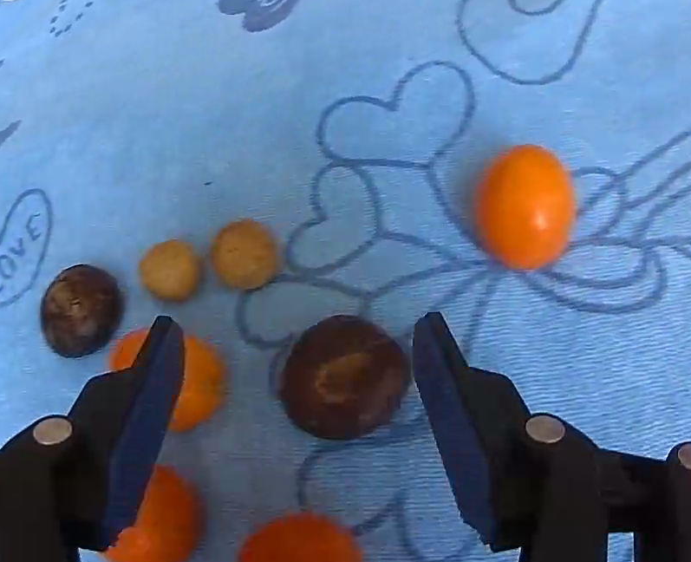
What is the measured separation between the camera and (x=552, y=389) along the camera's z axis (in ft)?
0.535

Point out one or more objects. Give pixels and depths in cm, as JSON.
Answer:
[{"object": "blue towel", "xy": [564, 35], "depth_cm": 23.2}, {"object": "dark brown passion fruit", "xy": [345, 377], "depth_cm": 16.2}]

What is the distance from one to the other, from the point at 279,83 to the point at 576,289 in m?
0.182

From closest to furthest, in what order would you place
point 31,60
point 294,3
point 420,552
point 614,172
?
point 420,552 < point 614,172 < point 294,3 < point 31,60

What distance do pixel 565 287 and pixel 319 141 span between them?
0.127m

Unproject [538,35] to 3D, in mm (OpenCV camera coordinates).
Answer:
(100, -118, 236)

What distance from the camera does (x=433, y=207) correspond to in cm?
20.8

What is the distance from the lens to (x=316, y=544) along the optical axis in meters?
0.129

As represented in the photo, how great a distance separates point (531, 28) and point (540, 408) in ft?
0.616

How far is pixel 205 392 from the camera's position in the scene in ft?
0.572

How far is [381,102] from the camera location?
0.239 meters

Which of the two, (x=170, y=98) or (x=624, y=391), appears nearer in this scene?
(x=624, y=391)

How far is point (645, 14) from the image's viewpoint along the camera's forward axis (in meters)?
0.226

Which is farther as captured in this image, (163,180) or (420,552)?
(163,180)

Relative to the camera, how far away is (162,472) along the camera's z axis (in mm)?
159

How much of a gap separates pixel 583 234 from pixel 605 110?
66mm

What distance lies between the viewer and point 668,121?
0.649ft

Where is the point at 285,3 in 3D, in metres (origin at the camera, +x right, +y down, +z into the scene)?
(-0.037, -0.177, 0.308)
